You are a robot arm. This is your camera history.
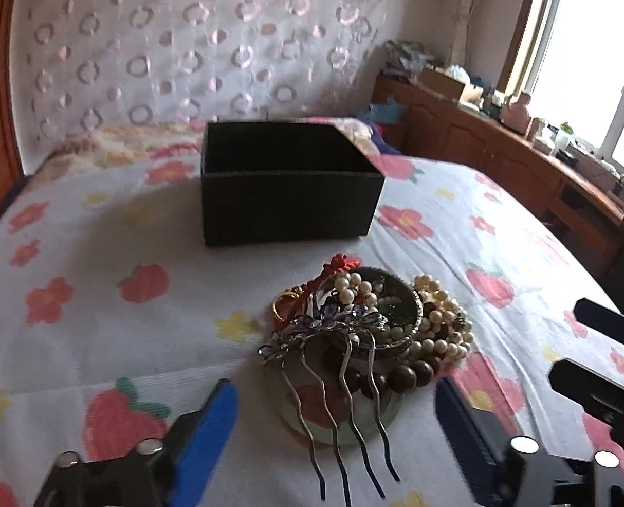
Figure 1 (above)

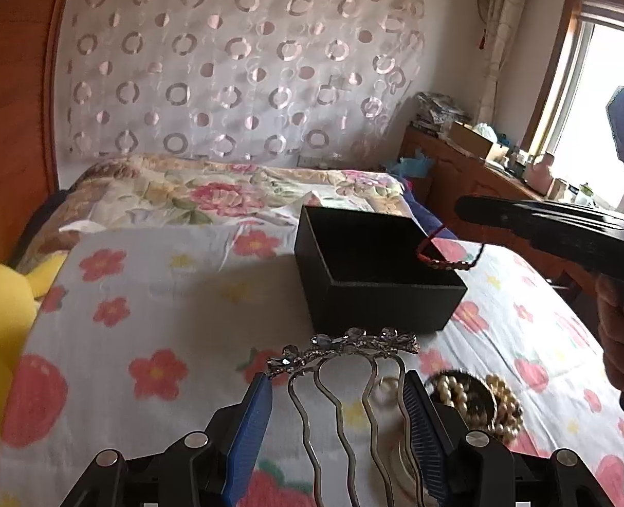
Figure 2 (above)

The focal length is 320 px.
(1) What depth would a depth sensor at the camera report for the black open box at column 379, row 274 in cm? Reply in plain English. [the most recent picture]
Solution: I'd estimate 33.4 centimeters.
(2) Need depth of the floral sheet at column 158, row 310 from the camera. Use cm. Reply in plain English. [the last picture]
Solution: Around 24.0 centimeters.
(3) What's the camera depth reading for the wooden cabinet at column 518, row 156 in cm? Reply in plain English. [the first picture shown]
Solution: The wooden cabinet at column 518, row 156 sits about 117.3 centimeters away.
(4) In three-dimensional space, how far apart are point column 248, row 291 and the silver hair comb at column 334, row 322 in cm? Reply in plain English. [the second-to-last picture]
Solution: Looks like 6.8 centimeters.
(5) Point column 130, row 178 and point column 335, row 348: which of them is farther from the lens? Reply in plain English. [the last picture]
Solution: The more distant is point column 130, row 178.
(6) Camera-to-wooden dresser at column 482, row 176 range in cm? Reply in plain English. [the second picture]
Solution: About 155.0 centimeters.
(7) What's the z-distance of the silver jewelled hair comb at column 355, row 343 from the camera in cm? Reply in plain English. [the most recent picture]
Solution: Somewhere near 12.3 centimeters.
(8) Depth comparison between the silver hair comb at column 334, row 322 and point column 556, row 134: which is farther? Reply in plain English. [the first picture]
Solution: Looks like point column 556, row 134.
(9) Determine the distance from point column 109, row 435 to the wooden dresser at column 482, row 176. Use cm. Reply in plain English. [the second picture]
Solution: About 185.0 centimeters, straight-line.
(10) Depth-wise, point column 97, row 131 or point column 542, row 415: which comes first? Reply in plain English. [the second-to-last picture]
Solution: It looks like point column 542, row 415 is nearer.
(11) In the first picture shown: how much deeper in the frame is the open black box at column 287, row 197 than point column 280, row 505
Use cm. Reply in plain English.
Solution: Estimated 10.8 centimeters.
